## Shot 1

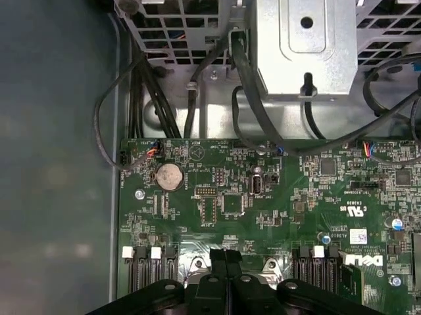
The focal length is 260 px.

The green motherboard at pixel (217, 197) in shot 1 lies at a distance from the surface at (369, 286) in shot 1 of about 13cm.
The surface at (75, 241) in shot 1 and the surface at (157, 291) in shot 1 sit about 7cm from each other.
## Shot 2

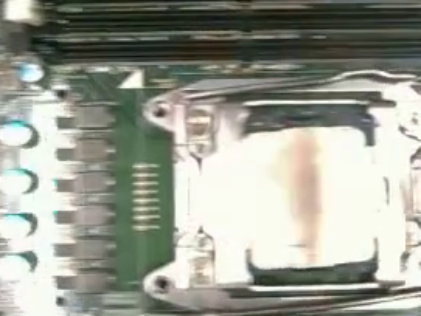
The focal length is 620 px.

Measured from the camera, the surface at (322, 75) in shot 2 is 20cm away.
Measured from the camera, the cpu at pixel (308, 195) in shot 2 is 19cm away.
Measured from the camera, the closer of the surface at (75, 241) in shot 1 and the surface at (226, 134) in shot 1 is the surface at (75, 241) in shot 1.
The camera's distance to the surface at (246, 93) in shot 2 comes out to 20cm.
